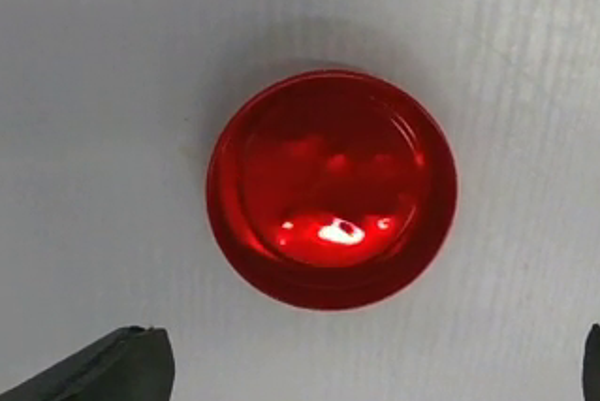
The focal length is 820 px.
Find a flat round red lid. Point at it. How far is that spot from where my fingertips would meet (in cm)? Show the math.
Where the fingertips would meet: at (371, 346), depth ≈ 14.9 cm
Flat round red lid: at (331, 187), depth ≈ 22.1 cm
Ahead = object depth - fingertip depth = 22.1 - 14.9 = 7.2 cm
Right of the fingertips ≈ -1.1 cm
Down from the fingertips ≈ -3.4 cm
Total distance = √(ahead² + right² + down²) = √(7.2² + (-1.1)² + (-3.4)²) = 8.0 cm
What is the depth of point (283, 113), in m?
0.21
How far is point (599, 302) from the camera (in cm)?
24.8
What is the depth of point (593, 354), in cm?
14.1
